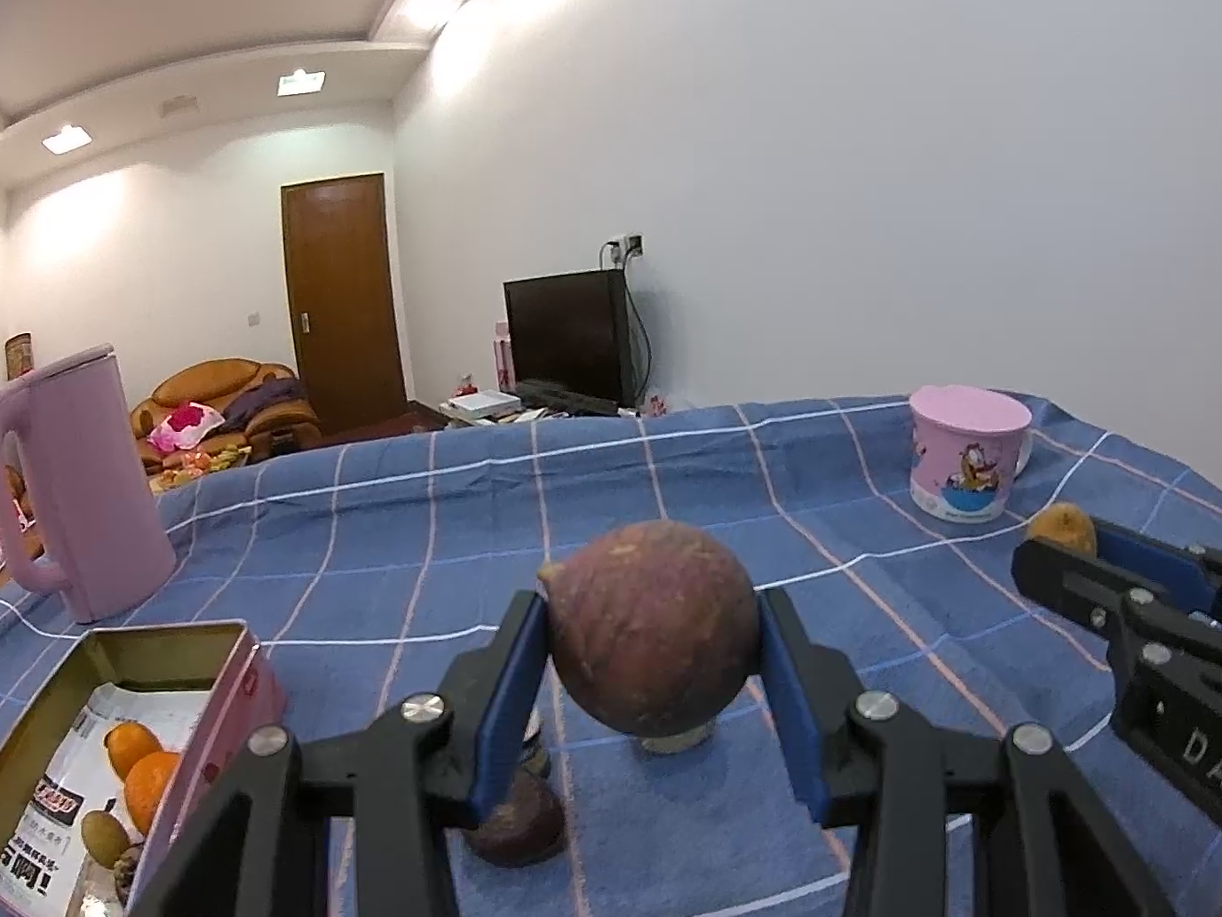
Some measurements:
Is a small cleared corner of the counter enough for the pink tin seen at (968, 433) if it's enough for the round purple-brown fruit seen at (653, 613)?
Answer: no
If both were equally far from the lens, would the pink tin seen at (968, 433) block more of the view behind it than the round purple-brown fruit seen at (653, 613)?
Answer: yes
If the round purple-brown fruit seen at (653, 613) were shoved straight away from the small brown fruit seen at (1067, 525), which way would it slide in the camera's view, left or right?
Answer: left
